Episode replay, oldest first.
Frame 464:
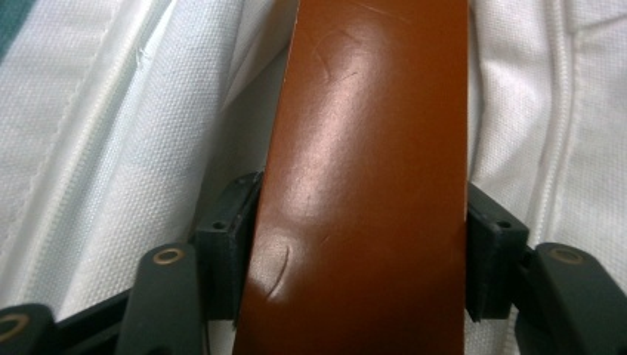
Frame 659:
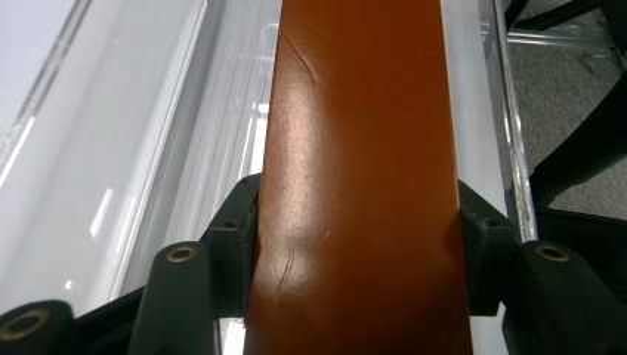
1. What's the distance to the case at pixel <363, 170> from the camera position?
Roughly 8 cm.
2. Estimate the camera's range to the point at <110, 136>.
Roughly 18 cm.
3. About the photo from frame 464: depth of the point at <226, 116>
Roughly 14 cm.
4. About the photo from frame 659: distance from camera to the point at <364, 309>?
Roughly 7 cm.
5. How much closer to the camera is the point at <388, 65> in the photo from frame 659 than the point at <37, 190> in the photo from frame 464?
5 cm.
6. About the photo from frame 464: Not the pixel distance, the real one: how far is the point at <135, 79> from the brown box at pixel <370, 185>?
Roughly 12 cm.
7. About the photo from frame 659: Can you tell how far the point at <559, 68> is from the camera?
Roughly 104 cm.
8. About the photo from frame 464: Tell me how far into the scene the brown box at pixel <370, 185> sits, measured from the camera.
Roughly 8 cm.
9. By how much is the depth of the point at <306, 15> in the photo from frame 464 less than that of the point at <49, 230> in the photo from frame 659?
7 cm.
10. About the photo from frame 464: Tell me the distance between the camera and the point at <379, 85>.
Roughly 8 cm.
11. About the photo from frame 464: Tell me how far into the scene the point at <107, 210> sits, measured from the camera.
Roughly 10 cm.
